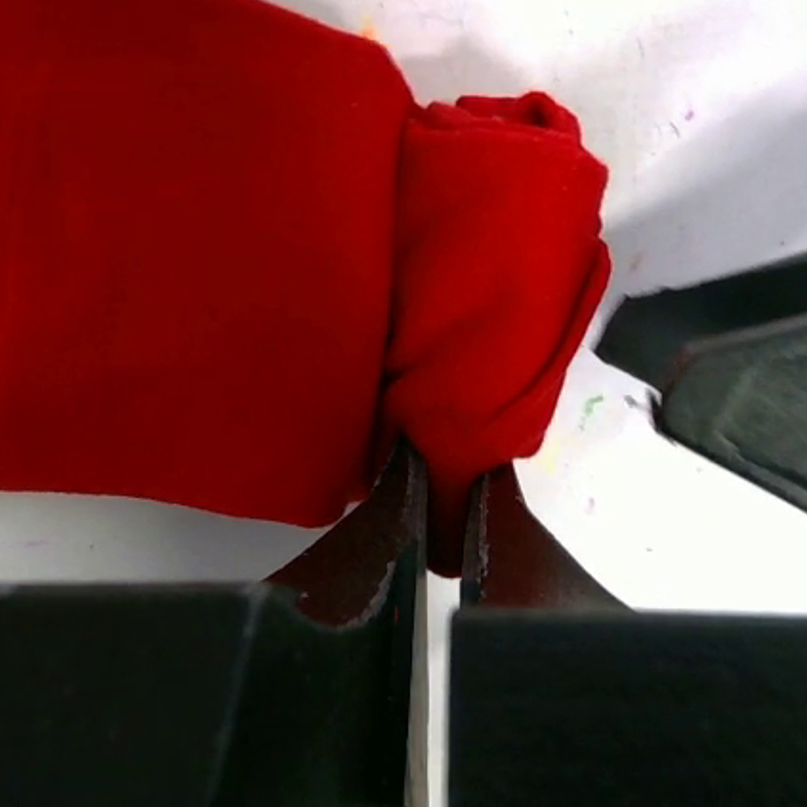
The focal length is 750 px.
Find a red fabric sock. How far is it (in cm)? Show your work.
Pixel: (195, 260)
Edges: (181, 501), (265, 5)
Apparent size = sqrt((265 - 181)**2 + (501 - 5)**2) = 503 px
Physical size ~ 7.9 cm
Distance = focal length * physical size / apparent size = 750 * 7.9 / 503 = 11.8 cm
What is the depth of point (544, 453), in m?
0.193
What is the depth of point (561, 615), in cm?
3.3
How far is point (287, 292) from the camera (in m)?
0.121
